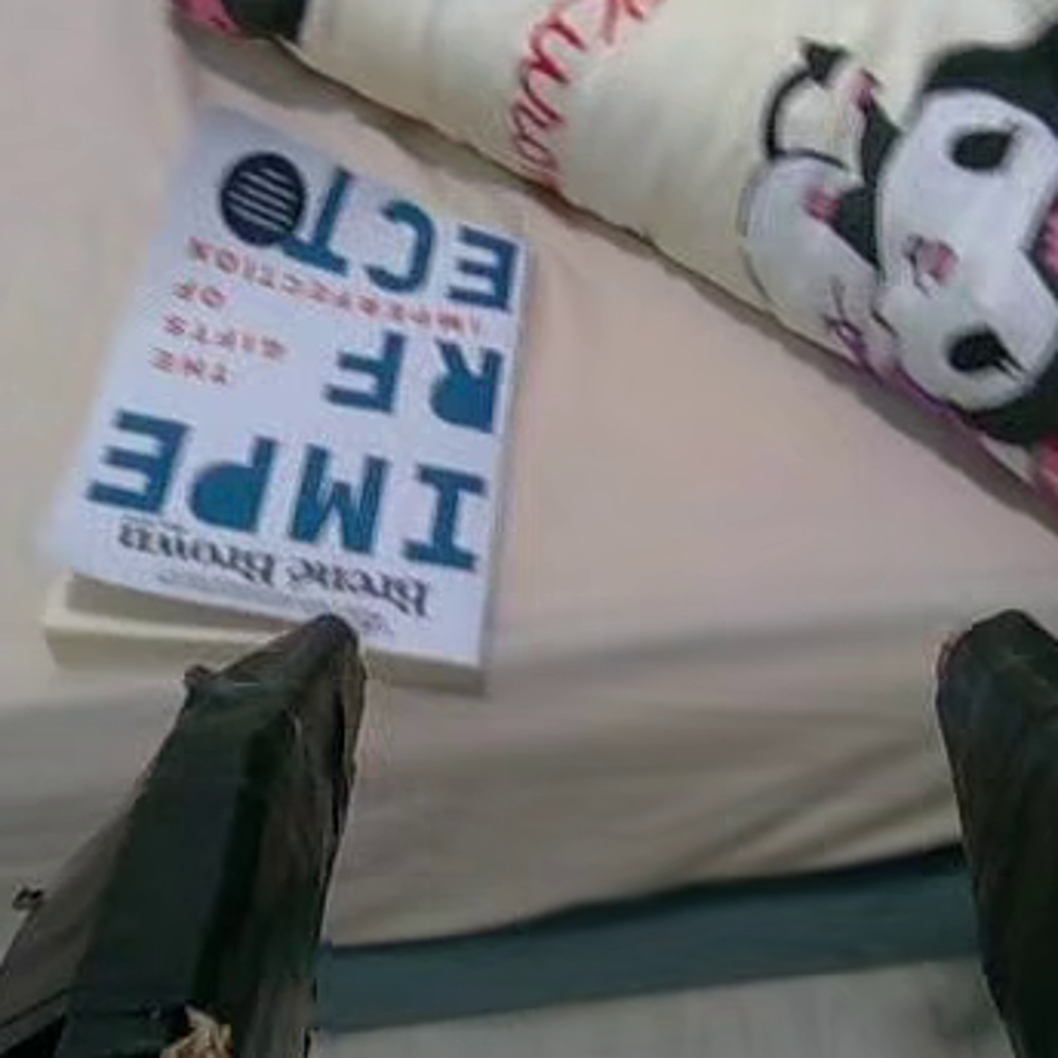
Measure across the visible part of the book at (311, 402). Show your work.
True span ≈ 14.3 cm
Opposite edges: (104, 380), (504, 424)
Span in the image = sqrt((504 - 104)^2 + (424 - 380)^2) = 402 px
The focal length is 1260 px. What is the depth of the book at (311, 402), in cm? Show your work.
Distance from the camera = focal length * true span / span in the image = 1260 * 14.3 / 402 = 44.8 cm
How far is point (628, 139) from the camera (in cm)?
48.3
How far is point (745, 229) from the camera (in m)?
0.468
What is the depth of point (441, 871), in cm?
50.7
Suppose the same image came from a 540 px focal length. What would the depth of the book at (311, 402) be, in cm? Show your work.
Distance from the camera = focal length * true span / span in the image = 540 * 14.3 / 402 = 19.2 cm
